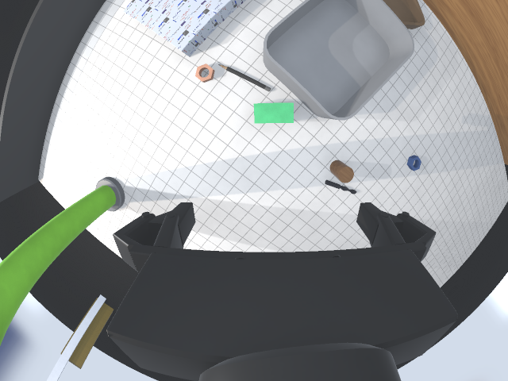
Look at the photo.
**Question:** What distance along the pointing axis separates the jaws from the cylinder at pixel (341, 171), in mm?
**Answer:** 259 mm

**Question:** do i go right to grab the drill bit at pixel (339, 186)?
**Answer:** yes

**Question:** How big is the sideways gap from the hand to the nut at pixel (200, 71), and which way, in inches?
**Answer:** 5.1 in to the left

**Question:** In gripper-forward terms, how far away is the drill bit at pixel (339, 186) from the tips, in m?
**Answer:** 0.303 m

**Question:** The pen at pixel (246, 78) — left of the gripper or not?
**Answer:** yes

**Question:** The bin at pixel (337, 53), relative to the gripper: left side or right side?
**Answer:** right

